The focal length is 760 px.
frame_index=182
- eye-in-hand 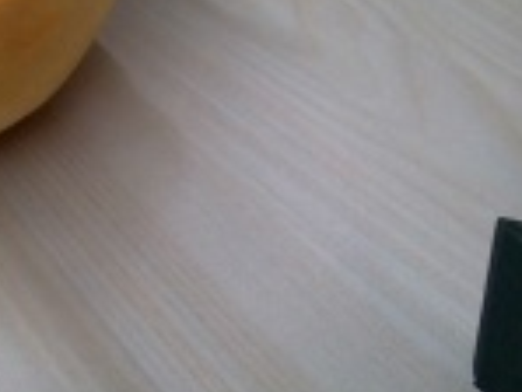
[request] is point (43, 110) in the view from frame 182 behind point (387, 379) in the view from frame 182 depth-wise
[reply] yep
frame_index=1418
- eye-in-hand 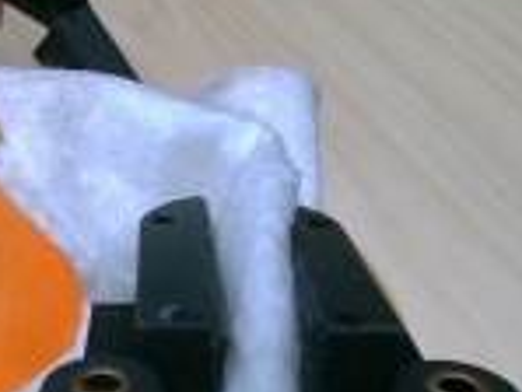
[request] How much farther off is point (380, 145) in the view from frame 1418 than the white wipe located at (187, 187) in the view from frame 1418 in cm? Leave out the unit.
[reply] 20.0
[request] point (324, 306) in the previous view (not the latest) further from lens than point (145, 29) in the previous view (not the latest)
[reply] nope
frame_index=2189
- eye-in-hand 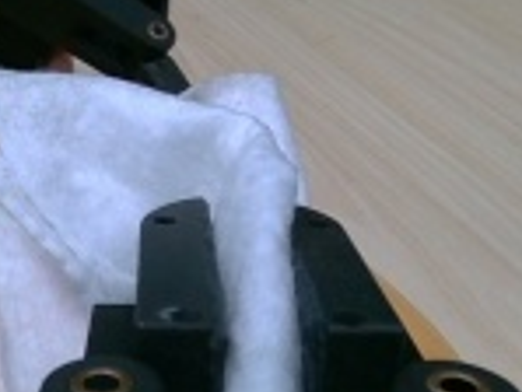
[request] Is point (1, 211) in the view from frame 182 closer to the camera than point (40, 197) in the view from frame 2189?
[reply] nope
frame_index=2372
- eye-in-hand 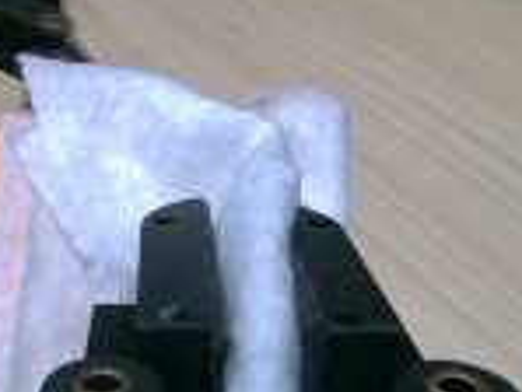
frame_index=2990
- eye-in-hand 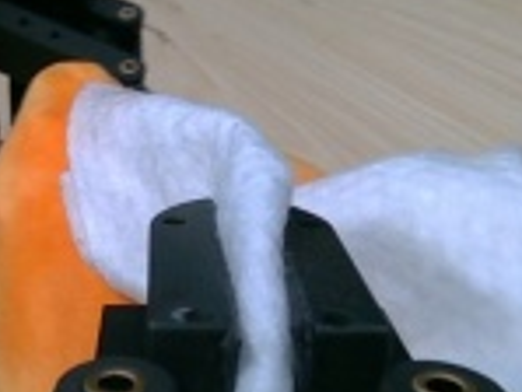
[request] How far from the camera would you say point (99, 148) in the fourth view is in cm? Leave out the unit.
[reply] 11.8
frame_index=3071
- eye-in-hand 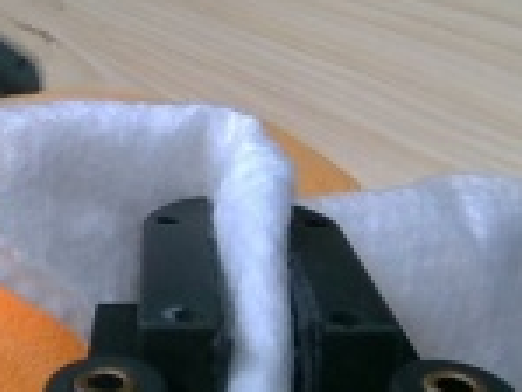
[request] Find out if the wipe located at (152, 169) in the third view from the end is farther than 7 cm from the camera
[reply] yep
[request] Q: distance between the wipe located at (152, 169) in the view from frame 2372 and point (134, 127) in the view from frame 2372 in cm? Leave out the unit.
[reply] 0.9
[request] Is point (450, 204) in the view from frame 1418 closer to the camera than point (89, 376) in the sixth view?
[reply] nope
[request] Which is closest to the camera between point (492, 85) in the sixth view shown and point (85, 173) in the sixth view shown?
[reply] point (85, 173) in the sixth view shown
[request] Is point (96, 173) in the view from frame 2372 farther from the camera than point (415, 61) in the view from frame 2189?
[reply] nope
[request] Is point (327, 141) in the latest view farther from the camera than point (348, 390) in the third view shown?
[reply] yep
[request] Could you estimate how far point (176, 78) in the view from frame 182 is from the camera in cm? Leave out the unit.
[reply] 21.1
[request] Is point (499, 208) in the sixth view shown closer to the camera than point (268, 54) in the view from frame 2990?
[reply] yep
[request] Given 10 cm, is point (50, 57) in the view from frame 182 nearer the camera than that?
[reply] nope
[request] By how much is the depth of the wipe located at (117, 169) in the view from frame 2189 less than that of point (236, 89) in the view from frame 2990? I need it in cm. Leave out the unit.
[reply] 28.3
